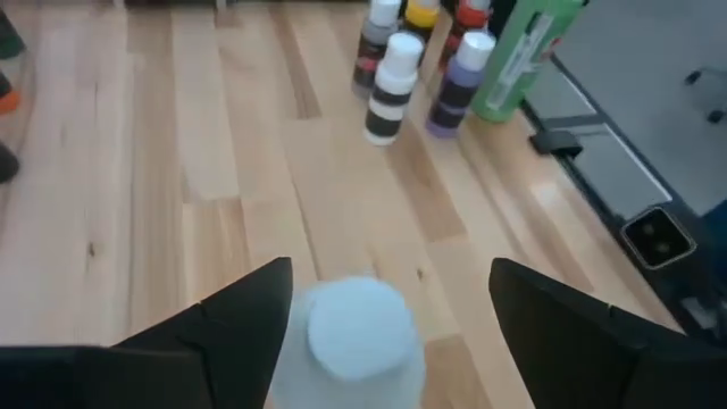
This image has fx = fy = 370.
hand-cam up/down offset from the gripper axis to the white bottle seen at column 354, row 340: 0.7 centimetres down
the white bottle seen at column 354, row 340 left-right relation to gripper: left
